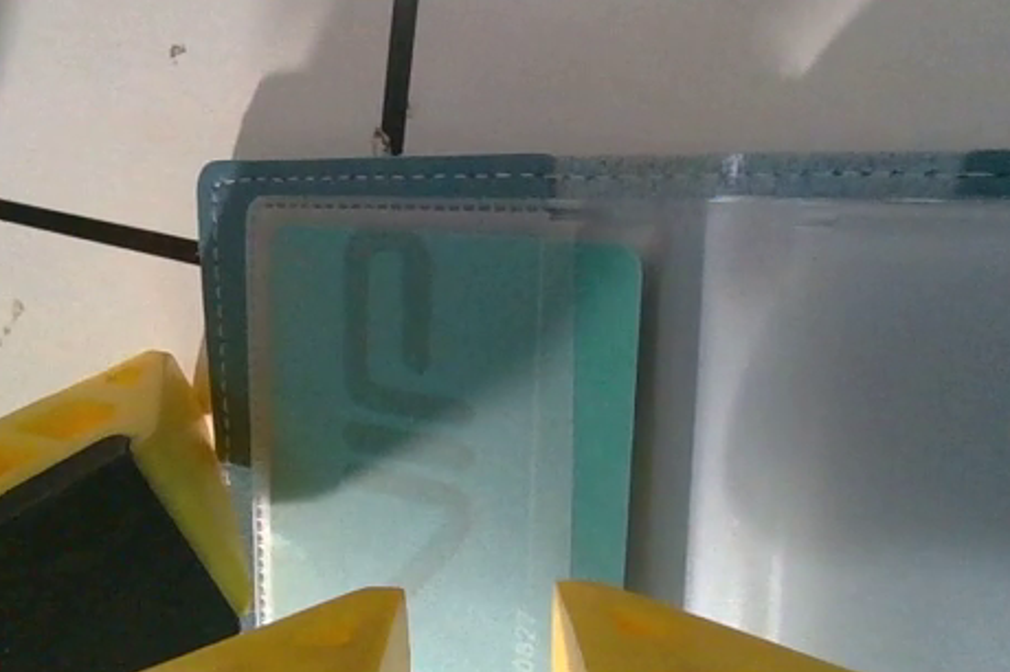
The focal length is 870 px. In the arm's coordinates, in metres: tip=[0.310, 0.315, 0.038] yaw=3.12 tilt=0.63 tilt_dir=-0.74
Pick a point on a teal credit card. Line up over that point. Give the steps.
Teal credit card: pixel (446, 383)
Going straight down, the gripper lands at: (560, 561)
Offset right in the image ~ -0.014 m
Offset up in the image ~ 0.023 m
Image right, in the arm's axes = (cos(yaw), sin(yaw)) = (cos(3.12), sin(3.12)) = (-1.000, 0.022)
Image up, in the arm's axes = (-sin(yaw), cos(yaw)) = (-0.022, -1.000)
Move = offset right * image right + offset up * image up = -0.014 * (-1.000, 0.022) + 0.023 * (-0.022, -1.000) = (0.013, -0.023) m
Goal = tip + move = (0.310, 0.315) + (0.013, -0.023) = (0.323, 0.292) m
Distance to move = sqrt(0.013**2 + (-0.023)**2) = 0.026 m
Lined up to begin with (within 0.02 m)? 0.026 >= 0.02, so no
